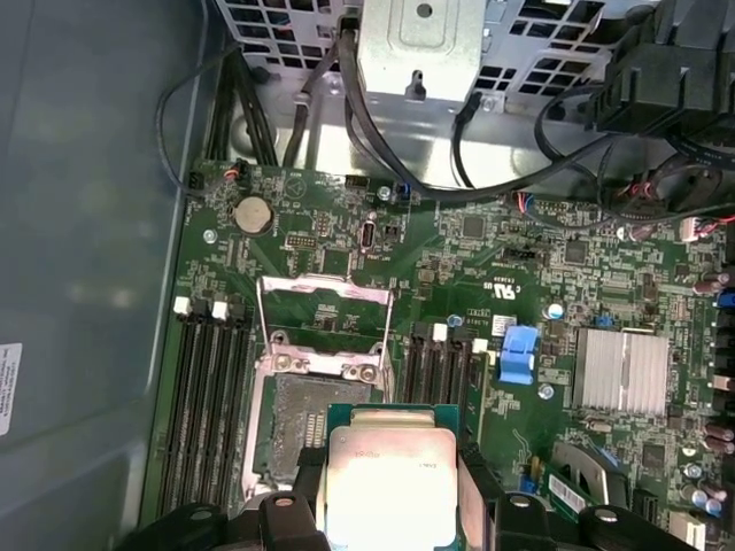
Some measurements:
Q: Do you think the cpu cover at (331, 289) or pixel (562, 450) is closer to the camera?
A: pixel (562, 450)
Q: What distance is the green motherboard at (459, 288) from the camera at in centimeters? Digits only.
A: 25.2
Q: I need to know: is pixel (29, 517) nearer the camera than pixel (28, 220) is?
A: No
